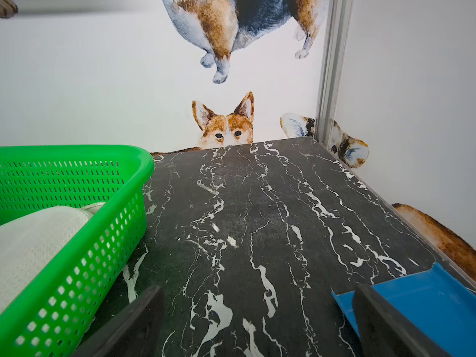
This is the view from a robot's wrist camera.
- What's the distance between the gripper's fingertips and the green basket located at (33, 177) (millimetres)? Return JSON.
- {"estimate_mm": 374}
